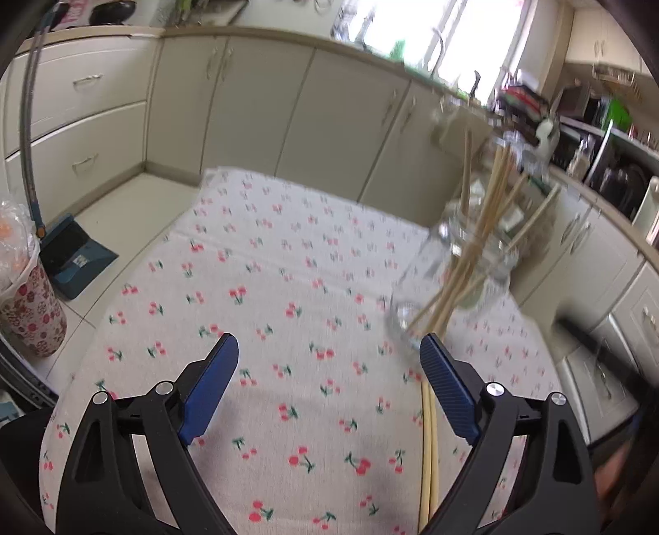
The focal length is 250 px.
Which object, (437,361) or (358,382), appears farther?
(358,382)

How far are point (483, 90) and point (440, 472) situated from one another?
183.0 centimetres

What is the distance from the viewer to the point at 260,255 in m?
0.240

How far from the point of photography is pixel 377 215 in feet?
1.320

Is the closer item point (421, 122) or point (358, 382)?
point (358, 382)

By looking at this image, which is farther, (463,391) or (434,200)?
(434,200)

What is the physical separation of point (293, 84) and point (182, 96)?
51.6 centimetres

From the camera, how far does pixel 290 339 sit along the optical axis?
18.3 cm

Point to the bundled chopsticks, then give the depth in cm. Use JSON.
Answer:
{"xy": [486, 214], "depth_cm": 18.2}

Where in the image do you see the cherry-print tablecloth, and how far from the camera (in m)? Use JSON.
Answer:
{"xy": [268, 288], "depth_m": 0.212}

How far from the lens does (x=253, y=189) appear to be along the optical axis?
33.1 cm

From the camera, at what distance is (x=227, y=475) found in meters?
0.094

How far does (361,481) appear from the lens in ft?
0.372

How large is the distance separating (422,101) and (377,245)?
0.770 meters

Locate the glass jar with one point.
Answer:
(453, 271)

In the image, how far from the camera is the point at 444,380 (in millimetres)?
83

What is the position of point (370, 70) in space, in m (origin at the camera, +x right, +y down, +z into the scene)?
(0.155, -0.716, 0.711)

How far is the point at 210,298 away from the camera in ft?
0.597

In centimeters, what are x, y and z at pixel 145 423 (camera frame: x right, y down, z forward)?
(-5.1, 4.3, 4.7)

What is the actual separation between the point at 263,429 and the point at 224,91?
1.123m
